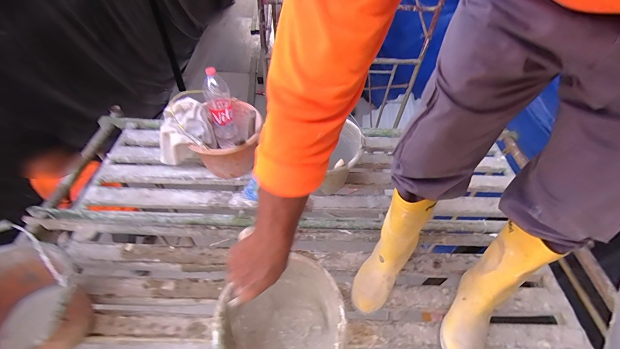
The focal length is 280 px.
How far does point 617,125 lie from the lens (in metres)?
0.416

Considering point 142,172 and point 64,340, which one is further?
point 142,172

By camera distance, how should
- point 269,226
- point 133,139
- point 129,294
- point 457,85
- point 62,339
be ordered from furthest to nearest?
point 133,139
point 129,294
point 62,339
point 457,85
point 269,226

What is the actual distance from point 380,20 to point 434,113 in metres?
0.330

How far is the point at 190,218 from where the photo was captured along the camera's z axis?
96.4 centimetres

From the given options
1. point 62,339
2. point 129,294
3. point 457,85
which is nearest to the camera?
point 457,85

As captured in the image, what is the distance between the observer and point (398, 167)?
0.624 m

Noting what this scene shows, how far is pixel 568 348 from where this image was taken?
2.450ft

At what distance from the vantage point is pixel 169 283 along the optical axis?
811 millimetres

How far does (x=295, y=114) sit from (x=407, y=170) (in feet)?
1.173

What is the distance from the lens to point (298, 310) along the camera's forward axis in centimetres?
68.3

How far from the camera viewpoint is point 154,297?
0.788 metres

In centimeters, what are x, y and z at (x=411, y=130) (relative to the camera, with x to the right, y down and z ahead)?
(20.4, -8.9, 56.6)

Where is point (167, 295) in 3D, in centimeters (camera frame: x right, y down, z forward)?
(-39.9, 33.9, 79.0)

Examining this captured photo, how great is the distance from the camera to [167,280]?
81.6cm

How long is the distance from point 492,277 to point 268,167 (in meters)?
0.631

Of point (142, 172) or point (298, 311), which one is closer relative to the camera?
point (298, 311)

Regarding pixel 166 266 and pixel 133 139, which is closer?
pixel 166 266

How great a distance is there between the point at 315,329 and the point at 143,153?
96.4 centimetres

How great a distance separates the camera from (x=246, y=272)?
44.8 centimetres

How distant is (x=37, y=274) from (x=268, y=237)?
0.750 meters

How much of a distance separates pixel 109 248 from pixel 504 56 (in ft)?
3.609

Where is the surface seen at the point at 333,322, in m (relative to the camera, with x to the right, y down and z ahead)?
(0.054, 0.334, 0.635)
